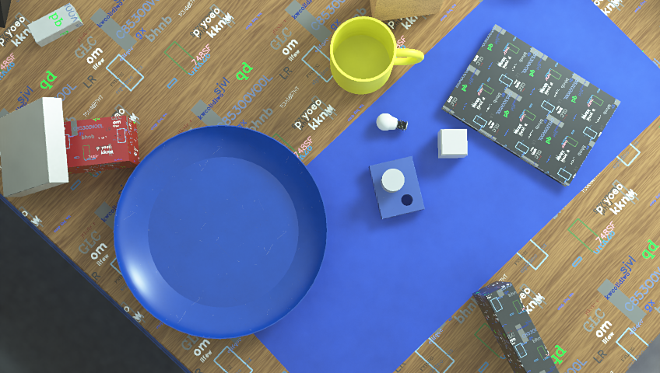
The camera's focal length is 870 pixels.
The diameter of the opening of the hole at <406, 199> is 1.5 cm.
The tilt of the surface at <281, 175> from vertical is 61 deg.
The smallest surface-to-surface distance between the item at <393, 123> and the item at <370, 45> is 3.3 cm.
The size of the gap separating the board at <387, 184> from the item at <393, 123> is 3.3 cm.
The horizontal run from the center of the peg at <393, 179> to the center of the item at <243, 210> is 22.3 cm.
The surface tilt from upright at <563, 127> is 90 deg.
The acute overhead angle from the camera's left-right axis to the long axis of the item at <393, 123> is 11 deg.
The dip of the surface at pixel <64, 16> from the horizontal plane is 0 deg.
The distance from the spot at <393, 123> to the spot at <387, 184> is 8.4 cm.
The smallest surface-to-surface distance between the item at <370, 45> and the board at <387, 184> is 9.4 cm.
